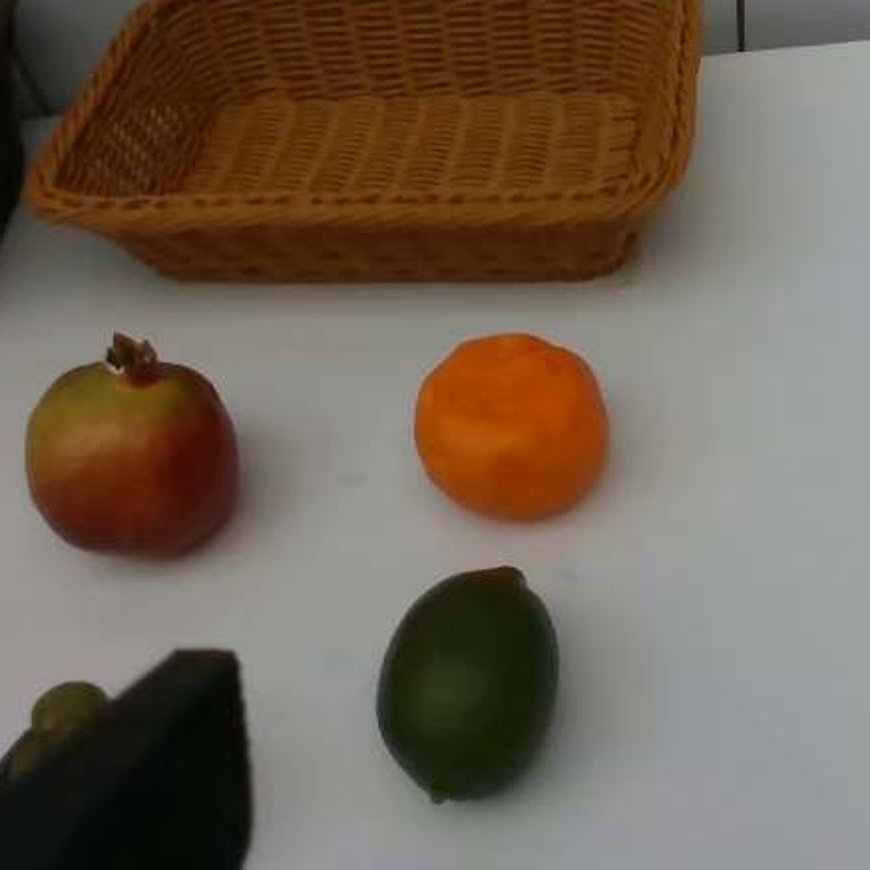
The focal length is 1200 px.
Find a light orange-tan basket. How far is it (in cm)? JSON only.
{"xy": [454, 124], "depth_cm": 65.0}
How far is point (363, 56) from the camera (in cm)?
65.8
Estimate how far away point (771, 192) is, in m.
0.585
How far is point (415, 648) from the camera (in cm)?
37.2
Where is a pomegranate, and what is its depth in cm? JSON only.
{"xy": [130, 436], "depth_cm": 42.4}
